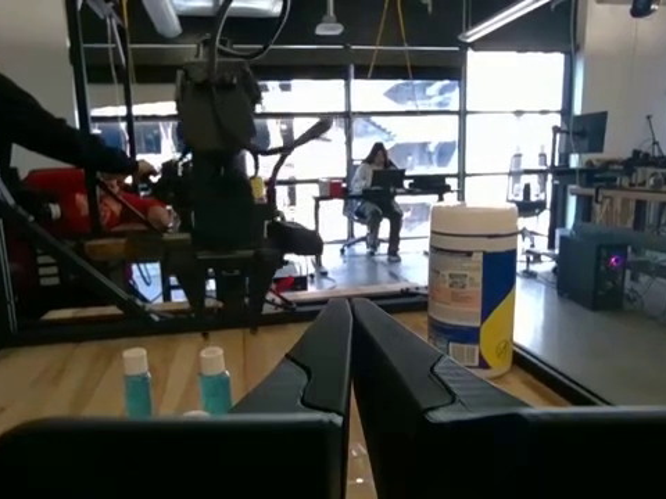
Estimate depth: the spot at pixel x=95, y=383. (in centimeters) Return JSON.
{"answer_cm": 56.6}
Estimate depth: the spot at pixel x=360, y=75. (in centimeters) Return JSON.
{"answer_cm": 467.3}
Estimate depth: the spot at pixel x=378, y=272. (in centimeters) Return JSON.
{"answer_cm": 408.9}
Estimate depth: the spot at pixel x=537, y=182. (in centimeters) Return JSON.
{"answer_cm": 458.8}
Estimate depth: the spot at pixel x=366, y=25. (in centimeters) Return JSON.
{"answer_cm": 456.3}
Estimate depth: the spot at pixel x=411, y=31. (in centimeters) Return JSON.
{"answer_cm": 461.7}
